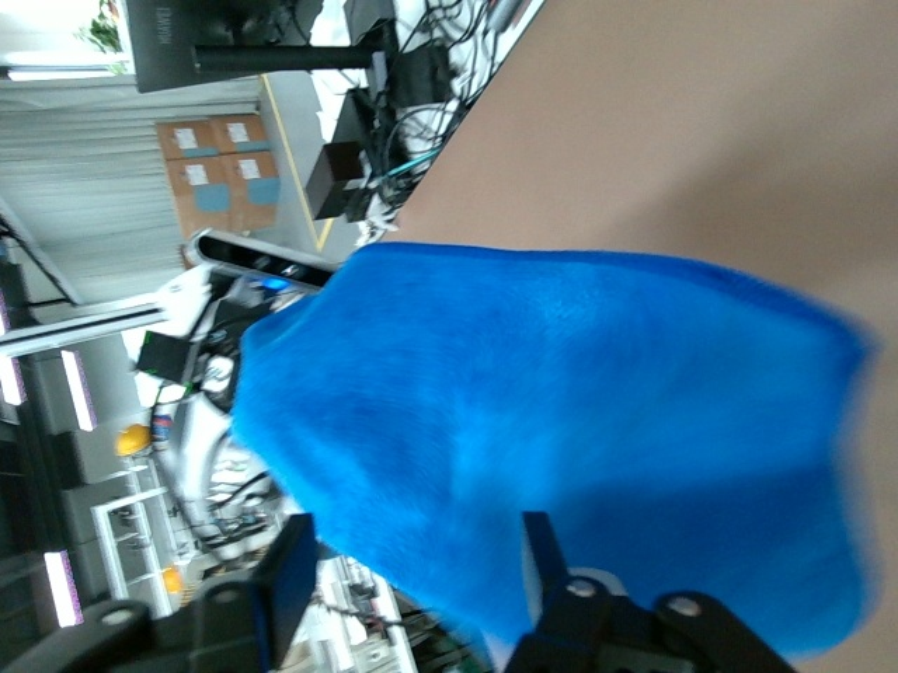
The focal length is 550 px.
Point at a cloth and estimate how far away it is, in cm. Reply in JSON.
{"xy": [653, 400], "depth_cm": 18.7}
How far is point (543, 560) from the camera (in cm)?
12.8
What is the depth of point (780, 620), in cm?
16.4
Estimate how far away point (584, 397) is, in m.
0.188
